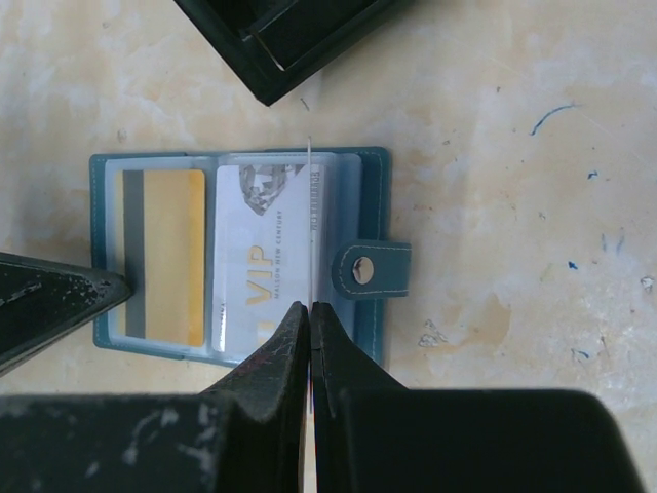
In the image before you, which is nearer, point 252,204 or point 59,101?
point 252,204

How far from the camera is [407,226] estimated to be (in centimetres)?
19.1

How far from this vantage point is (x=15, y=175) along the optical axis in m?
0.26

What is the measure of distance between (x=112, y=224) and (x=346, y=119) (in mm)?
132

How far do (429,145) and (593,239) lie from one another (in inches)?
2.90

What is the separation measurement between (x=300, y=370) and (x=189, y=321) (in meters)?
0.14

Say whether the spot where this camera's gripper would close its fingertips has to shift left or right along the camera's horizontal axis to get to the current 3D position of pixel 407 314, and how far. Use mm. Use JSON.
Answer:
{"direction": "right", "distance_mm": 39}

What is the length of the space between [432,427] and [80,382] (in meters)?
0.27

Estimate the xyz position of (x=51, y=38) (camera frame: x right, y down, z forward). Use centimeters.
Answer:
(-15.9, -12.0, 25.3)

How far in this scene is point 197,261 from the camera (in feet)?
0.69

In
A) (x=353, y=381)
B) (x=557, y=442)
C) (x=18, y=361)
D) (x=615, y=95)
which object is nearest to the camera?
(x=557, y=442)

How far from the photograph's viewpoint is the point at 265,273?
0.20m

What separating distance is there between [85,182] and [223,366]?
129mm

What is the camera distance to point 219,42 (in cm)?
16.0

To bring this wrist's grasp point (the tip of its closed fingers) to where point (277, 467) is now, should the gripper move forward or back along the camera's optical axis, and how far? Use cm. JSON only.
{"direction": "back", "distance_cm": 9.5}

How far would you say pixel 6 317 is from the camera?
0.18 m

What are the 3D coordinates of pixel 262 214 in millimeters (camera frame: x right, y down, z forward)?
(-29, -14, 196)

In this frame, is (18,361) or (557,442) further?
(18,361)

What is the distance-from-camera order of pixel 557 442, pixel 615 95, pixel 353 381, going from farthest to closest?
pixel 615 95 → pixel 353 381 → pixel 557 442

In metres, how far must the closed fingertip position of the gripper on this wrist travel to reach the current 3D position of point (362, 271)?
0.02

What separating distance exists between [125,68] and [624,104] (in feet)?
0.77

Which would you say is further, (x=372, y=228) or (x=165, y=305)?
(x=165, y=305)

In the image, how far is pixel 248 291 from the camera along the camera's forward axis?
0.653ft

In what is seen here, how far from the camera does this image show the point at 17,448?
0.03 metres

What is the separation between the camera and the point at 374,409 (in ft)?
0.11

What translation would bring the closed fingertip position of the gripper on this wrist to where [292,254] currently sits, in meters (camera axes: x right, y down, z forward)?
(-0.011, -0.018, 0.043)

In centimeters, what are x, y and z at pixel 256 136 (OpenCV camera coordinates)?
(-3.5, -5.3, 21.3)
